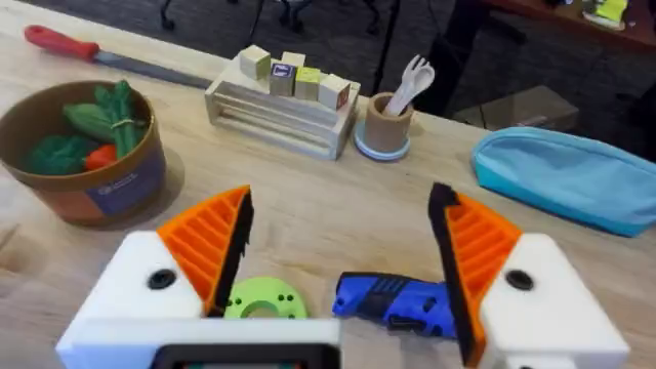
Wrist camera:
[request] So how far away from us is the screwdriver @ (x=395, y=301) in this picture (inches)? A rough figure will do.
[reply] approx. 14 inches
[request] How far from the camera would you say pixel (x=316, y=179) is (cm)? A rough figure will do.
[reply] approx. 48 centimeters
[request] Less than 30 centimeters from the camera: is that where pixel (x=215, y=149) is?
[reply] no
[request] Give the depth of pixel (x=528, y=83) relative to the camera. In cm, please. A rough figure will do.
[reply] approx. 208 centimeters
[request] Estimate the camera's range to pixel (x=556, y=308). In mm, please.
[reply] approx. 105 millimeters
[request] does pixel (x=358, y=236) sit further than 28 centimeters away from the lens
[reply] yes
